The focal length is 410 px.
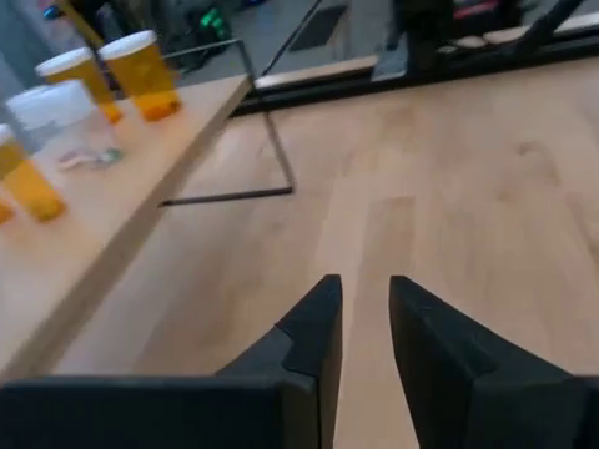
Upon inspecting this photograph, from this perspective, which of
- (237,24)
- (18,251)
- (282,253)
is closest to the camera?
(18,251)

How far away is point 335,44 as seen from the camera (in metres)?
3.61

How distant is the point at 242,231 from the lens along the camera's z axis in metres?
0.46

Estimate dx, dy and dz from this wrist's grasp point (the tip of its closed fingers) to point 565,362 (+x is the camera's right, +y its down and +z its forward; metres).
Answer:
(0.152, 0.068, 0.135)

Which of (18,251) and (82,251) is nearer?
(82,251)

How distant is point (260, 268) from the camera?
1.326 feet

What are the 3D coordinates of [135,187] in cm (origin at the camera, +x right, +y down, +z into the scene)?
(-11.0, -2.5, 27.9)

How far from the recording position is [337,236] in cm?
40.6

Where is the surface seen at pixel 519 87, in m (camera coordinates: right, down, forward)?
(0.299, -0.185, 0.527)

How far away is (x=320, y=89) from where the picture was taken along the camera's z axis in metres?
0.68

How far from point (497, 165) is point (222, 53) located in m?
4.55

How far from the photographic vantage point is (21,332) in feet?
0.63

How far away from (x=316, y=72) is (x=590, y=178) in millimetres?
574

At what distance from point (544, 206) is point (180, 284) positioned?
0.36 m

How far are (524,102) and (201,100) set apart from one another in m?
0.40

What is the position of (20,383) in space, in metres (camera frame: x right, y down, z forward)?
(-0.025, 0.014, 0.037)

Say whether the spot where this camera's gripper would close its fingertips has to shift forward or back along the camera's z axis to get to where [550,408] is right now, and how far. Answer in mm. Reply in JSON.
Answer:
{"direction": "back", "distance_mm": 70}

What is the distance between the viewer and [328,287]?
0.10 metres

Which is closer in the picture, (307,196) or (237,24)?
(307,196)

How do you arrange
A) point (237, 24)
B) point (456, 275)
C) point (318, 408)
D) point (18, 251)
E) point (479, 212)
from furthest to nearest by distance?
point (237, 24) → point (479, 212) → point (456, 275) → point (18, 251) → point (318, 408)

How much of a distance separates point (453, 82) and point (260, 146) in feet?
1.01

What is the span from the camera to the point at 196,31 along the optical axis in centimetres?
450.6

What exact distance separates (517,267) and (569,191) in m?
0.11

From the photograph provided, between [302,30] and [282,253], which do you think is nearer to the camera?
[282,253]

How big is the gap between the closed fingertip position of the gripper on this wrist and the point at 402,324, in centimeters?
2.1

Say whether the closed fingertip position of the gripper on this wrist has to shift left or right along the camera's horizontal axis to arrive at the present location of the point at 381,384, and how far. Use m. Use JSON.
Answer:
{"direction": "right", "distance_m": 0.039}

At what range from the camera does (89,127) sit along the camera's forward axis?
1.024 ft
